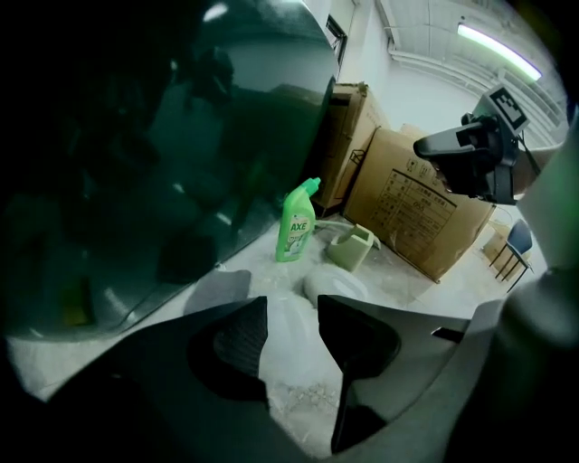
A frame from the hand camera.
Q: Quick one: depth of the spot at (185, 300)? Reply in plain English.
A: The distance between the lens and the spot at (185, 300) is 8.9 in.
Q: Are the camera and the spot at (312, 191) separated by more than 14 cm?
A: Yep
